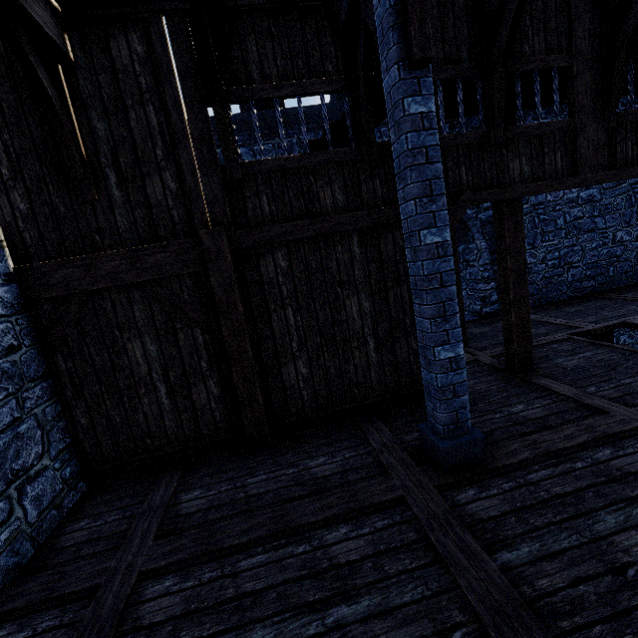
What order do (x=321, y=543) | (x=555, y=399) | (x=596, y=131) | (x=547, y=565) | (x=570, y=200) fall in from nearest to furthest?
(x=547, y=565)
(x=321, y=543)
(x=555, y=399)
(x=596, y=131)
(x=570, y=200)

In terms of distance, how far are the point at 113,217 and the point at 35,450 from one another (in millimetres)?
2997

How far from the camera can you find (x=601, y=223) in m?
10.2

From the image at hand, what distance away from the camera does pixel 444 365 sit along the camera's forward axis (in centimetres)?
343

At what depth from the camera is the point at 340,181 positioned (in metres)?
4.59

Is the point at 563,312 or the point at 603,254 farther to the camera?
the point at 603,254

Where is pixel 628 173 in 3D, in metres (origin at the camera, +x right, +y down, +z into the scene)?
(5.13, -2.40, 5.29)

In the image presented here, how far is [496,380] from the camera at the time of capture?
18.5ft

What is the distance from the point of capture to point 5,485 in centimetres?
335

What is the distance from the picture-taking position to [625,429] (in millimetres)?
3729

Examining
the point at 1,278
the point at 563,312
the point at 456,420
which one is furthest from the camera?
the point at 563,312

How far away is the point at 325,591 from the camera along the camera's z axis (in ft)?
8.30

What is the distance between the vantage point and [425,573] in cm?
253

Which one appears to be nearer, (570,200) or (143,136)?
(143,136)

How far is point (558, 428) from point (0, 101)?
785 cm

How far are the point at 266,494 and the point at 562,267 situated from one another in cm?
1126

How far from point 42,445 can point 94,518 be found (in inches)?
43.7

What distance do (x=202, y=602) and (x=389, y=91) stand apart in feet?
16.1

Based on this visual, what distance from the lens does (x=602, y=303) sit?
9.24 meters

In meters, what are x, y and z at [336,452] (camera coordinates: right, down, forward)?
(0.24, 1.82, 4.37)

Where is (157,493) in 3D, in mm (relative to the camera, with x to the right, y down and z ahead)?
(-2085, 2252, 4105)

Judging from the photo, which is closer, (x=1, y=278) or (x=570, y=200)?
(x=1, y=278)

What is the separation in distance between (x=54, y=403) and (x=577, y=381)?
7717mm
